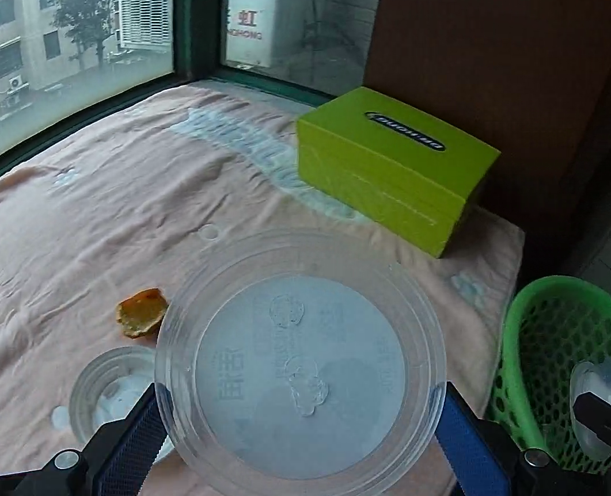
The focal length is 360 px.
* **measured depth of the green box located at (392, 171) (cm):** 34.5
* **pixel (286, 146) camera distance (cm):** 50.7
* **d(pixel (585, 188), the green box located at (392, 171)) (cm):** 60.5
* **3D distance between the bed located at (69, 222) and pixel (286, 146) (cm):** 31.5
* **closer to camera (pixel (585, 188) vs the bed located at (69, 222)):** bed located at (69, 222)
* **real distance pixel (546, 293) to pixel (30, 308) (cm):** 52.1
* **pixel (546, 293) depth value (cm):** 30.3
